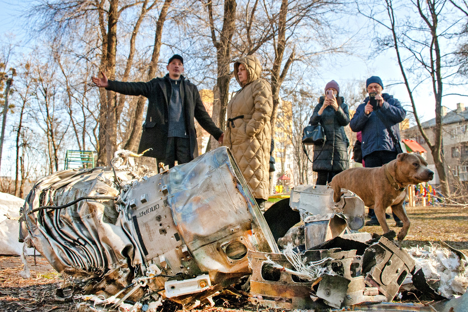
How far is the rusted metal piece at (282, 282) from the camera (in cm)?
164.6
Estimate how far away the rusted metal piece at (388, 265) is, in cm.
182.2
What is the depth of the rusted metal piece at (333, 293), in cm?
158.4
